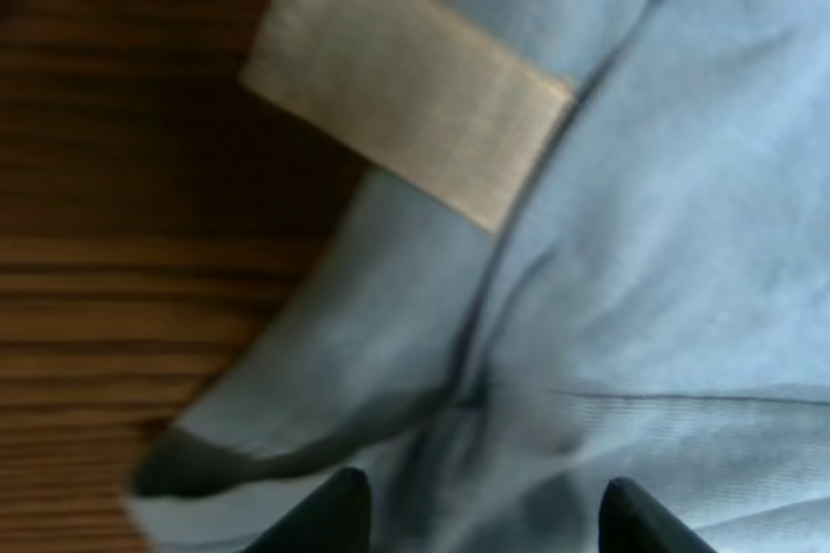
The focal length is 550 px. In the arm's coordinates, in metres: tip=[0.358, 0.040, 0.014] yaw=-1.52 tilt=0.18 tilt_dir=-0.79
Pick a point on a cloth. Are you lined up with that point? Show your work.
Cloth: pixel (726, 331)
Going straight down, the gripper lands at: (471, 427)
Gap right in the image ≈ 0.056 m
Gap up in the image ≈ 0.020 m
Image right, in the arm's axes = (cos(yaw), sin(yaw)) = (cos(-1.52), sin(-1.52)) = (0.051, -0.999)
Image up, in the arm's axes = (-sin(yaw), cos(yaw)) = (0.999, 0.051)
Move = gap right * image right + gap up * image up = 0.056 * (0.051, -0.999) + 0.020 * (0.999, 0.051) = (0.023, -0.055) m
New position = tip + move = (0.358, 0.040) + (0.023, -0.055) = (0.381, -0.015) m
Length of the move = sqrt(0.023^2 + (-0.055)^2) = 0.060 m
Lined up (within 0.02 m)? 0.060 >= 0.02, so no
